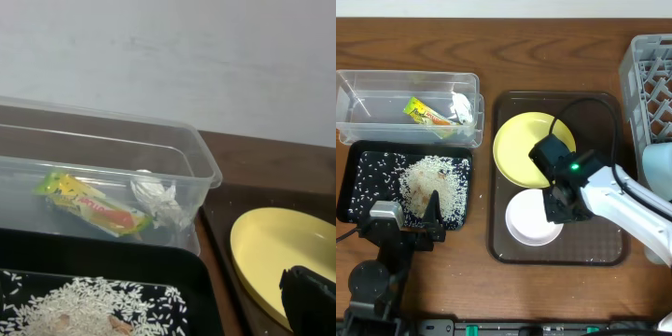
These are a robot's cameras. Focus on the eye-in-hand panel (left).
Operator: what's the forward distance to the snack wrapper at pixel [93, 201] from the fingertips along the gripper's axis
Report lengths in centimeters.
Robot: approx. 16.5 cm
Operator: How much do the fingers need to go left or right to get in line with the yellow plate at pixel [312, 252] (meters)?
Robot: 0.206 m right
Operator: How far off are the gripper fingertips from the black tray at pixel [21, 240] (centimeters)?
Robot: approx. 19.8 cm
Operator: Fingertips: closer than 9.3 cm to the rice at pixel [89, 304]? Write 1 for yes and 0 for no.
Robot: 0
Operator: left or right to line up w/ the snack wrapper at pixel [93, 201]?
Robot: left
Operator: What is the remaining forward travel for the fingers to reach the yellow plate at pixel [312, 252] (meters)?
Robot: approx. 0.221 m
